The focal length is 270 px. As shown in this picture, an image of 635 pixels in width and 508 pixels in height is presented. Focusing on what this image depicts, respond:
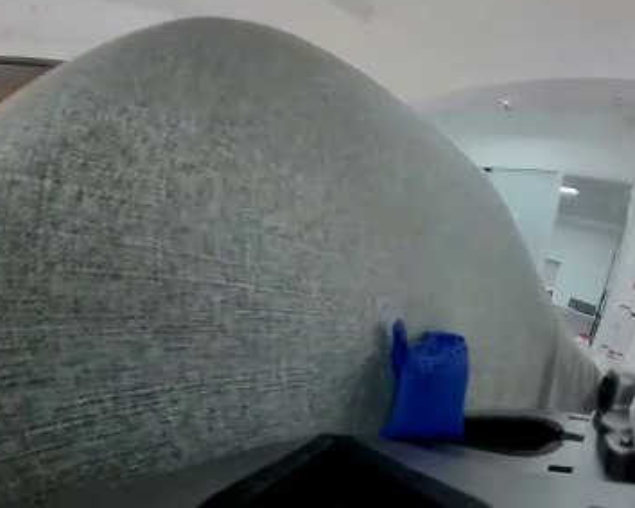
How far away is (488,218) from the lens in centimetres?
18.0

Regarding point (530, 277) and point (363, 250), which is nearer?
point (363, 250)

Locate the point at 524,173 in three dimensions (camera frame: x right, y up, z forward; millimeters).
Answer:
(2719, 1179, 3106)

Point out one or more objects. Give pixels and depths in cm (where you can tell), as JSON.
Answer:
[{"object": "blue cloth", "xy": [429, 383], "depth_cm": 12.0}, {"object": "grey fabric", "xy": [140, 259]}]

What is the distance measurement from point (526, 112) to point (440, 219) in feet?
13.678

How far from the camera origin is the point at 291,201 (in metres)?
0.101

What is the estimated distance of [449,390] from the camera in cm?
12.1

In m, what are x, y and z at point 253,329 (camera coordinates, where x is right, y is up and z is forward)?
(-0.021, -0.024, 0.085)

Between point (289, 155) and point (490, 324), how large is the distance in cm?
16.7

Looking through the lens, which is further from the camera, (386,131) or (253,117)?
(386,131)

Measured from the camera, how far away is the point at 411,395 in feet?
0.403

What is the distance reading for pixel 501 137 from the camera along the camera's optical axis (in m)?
3.235

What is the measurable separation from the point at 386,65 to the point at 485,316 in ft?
10.974

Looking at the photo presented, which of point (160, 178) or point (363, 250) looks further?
point (363, 250)

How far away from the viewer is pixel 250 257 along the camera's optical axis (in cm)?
8.8

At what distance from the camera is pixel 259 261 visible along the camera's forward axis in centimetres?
9.0

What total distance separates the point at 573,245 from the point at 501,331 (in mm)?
6846

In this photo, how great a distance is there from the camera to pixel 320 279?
0.104 meters
